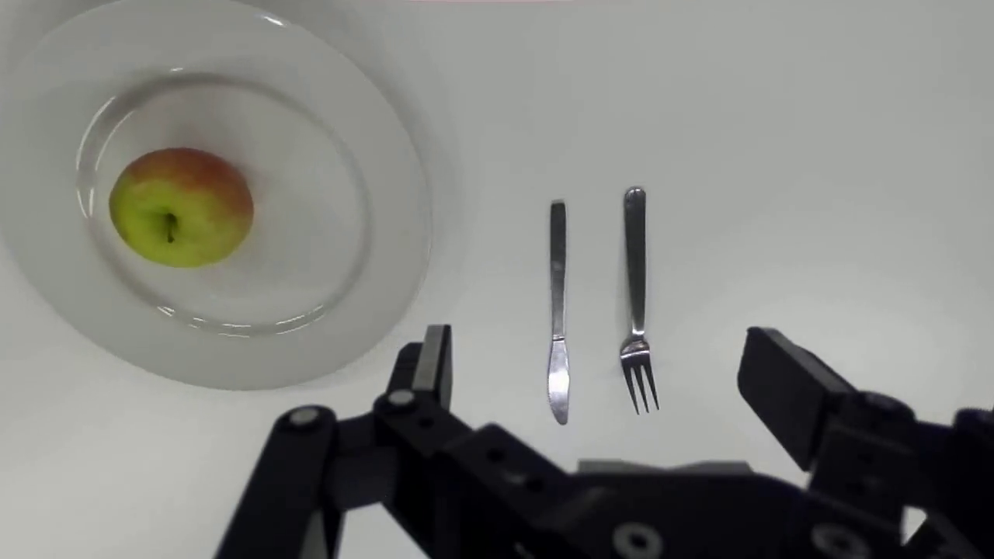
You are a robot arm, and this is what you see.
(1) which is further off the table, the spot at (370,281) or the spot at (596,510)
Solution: The spot at (596,510).
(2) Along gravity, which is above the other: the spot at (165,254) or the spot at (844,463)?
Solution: The spot at (844,463).
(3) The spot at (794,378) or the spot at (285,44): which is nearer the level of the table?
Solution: The spot at (285,44).
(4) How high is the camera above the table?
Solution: Roughly 35.4 cm.
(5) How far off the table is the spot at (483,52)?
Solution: Roughly 0.0 cm.
